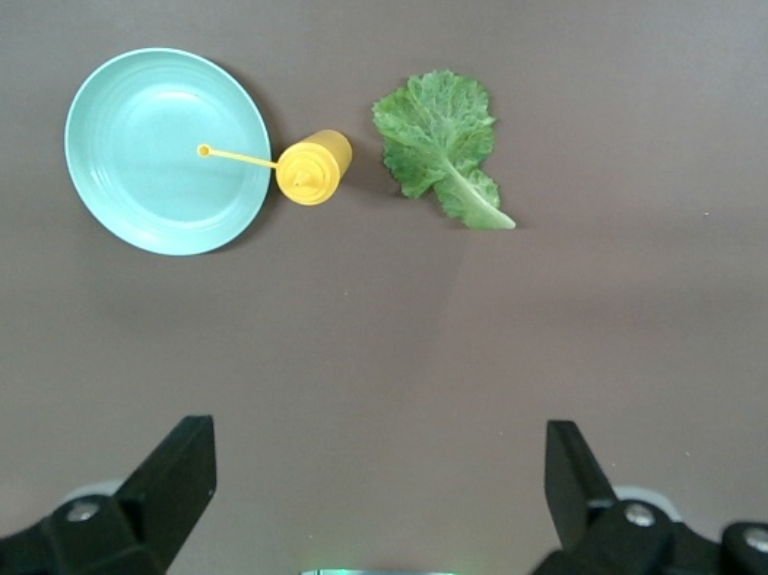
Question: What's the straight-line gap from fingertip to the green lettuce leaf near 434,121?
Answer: 40.8 cm

